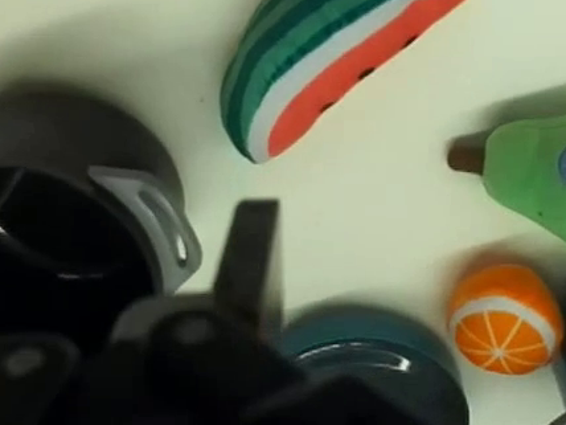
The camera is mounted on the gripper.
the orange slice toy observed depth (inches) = 18.7
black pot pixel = (65, 135)
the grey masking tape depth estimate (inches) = grey masking tape not found
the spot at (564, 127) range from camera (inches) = 16.6
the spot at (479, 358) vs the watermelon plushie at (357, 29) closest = watermelon plushie at (357, 29)
